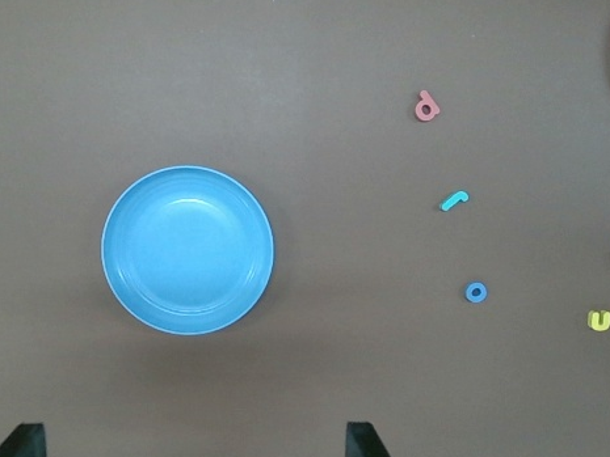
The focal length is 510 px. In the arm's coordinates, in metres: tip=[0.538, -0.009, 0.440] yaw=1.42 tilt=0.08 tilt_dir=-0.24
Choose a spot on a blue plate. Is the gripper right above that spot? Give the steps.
Blue plate: pixel (188, 250)
Where the gripper would land: (223, 231)
Gap right in the picture ≈ -0.043 m
Gap up in the picture ≈ -0.023 m
Picture right, in the arm's axes = (cos(yaw), sin(yaw)) = (cos(1.42), sin(1.42)) = (0.150, 0.989)
Picture up, in the arm's axes = (-sin(yaw), cos(yaw)) = (-0.989, 0.150)
Move = gap right · picture right + gap up · picture up = -0.043 · (0.150, 0.989) + (-0.023) · (-0.989, 0.150) = (0.016, -0.046) m
Target = tip + move = (0.538, -0.009) + (0.016, -0.046) = (0.554, -0.055) m
Length of the move = √(0.016² + (-0.046)²) = 0.049 m
Lined up (within 0.02 m)? 0.049 ≥ 0.02, so no
